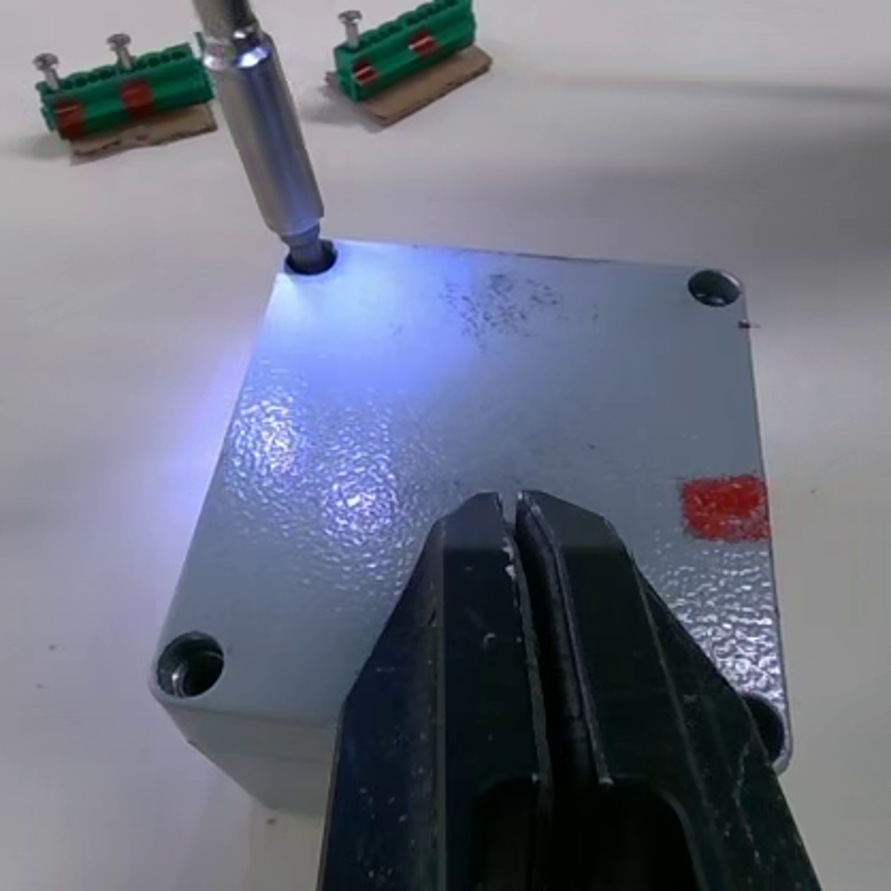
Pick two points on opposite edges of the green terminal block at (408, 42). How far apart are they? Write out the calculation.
True size ~ 1.5 cm
Endpoints: (396, 20), (422, 68)
Size in pixels = sqrt((422 - 396)**2 + (68 - 20)**2) = 55 px
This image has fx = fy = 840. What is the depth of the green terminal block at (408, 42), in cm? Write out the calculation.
Depth = focal length * true size / size in pixels = 840 * 1.5 / 55 = 22.9 cm
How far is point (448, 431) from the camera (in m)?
0.113
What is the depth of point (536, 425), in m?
0.113
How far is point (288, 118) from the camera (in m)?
0.121
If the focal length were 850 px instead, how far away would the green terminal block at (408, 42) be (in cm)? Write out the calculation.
Depth = focal length * true size / size in pixels = 850 * 1.5 / 55 = 23.2 cm
